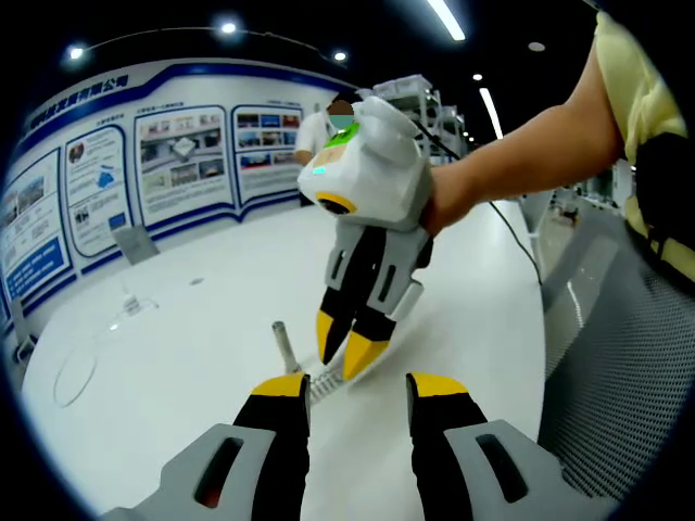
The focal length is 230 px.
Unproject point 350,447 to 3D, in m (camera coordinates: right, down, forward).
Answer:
(-0.002, 0.132, 0.130)

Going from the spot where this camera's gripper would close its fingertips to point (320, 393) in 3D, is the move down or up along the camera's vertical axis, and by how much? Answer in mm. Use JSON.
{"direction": "down", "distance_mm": 53}

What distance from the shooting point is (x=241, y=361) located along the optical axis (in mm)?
217

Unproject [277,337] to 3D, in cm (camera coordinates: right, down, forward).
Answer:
(-6.5, 6.0, 18.2)

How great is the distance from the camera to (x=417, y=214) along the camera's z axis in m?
0.148

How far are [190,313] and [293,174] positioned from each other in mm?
2496

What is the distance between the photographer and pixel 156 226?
1425mm

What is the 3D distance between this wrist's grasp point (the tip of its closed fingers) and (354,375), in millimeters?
61

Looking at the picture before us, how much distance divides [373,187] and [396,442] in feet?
0.575

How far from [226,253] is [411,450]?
65.9 centimetres

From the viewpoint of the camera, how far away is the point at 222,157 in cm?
176.9

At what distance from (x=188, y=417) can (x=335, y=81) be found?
3.685 meters

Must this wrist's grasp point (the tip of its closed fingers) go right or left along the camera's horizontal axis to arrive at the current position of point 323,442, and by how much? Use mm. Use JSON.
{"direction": "left", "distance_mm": 26}

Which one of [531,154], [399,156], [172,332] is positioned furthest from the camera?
[172,332]

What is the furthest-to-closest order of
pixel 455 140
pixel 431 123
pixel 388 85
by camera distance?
pixel 455 140, pixel 431 123, pixel 388 85

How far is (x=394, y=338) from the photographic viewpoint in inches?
9.56

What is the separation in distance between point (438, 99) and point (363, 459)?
3.006 m

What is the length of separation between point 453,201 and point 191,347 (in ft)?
1.103

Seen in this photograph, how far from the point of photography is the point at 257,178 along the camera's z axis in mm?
2152

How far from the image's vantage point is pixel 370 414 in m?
0.158

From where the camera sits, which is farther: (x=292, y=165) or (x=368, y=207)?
(x=292, y=165)

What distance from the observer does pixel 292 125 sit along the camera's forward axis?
2.278 meters

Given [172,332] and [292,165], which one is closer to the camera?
[172,332]

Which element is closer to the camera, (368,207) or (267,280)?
(368,207)

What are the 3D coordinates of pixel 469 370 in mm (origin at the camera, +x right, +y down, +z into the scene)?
(111, 99, 183)

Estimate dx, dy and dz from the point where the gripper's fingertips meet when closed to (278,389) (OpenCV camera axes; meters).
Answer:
(-0.036, -0.006, -0.031)

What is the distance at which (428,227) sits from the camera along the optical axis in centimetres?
16.6
